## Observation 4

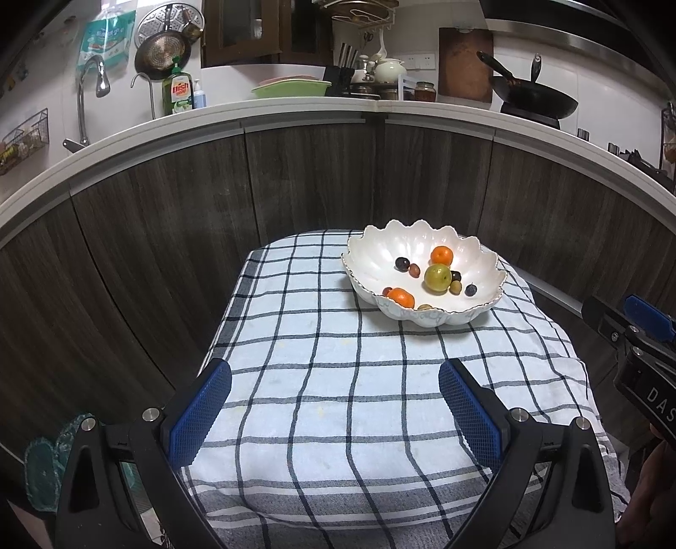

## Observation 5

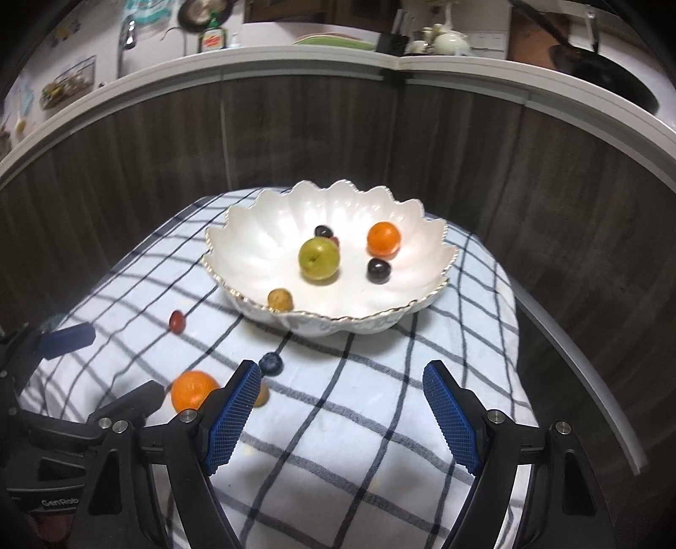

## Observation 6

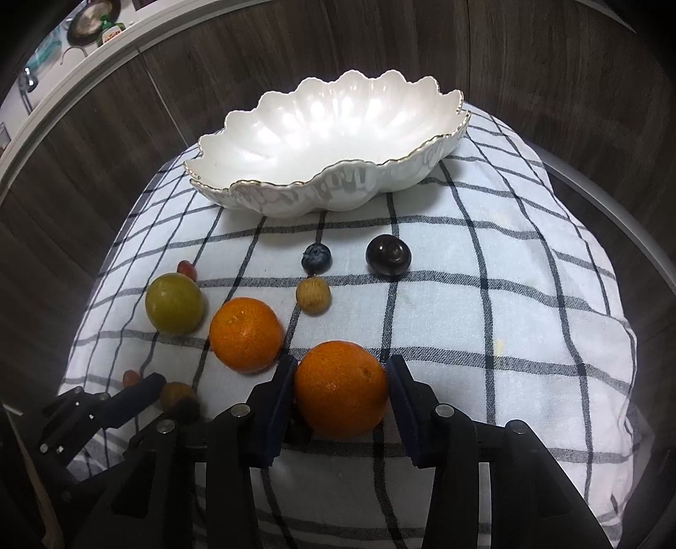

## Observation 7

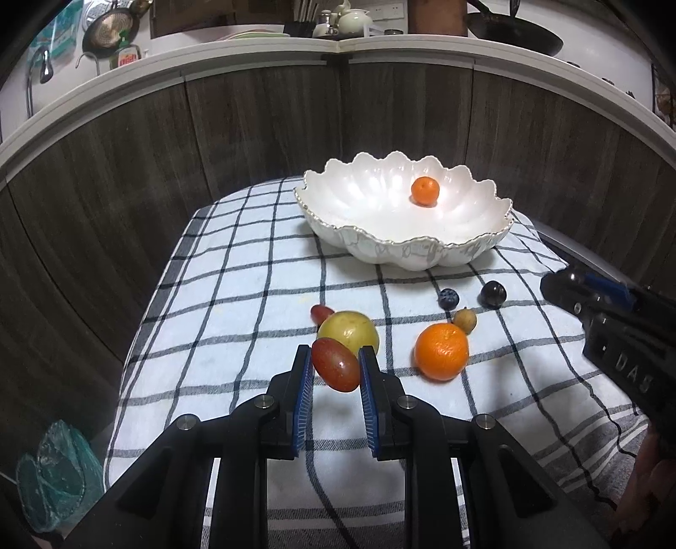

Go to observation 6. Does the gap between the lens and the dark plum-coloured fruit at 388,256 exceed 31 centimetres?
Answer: no
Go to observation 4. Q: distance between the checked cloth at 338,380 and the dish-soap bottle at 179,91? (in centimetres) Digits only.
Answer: 100.0
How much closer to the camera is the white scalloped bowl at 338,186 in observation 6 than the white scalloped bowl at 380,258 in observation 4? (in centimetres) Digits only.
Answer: 35.6
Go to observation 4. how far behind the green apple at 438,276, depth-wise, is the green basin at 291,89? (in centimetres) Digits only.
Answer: 32.8
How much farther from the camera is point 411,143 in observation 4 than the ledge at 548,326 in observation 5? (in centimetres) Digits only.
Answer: 30.5
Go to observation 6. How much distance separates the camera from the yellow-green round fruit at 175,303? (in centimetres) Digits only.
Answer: 15.4
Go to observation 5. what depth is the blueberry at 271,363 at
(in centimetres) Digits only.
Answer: 21.3
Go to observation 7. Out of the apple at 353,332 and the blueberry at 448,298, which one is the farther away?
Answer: blueberry
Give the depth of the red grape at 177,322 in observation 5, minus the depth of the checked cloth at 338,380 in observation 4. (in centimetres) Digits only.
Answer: -7.1
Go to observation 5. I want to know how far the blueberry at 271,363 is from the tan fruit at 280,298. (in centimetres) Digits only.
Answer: 6.6
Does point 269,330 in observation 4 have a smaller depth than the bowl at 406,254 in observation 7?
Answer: no
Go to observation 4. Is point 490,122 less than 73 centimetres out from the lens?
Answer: yes
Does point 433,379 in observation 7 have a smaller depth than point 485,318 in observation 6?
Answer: no
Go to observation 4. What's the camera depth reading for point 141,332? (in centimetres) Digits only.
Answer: 48.9
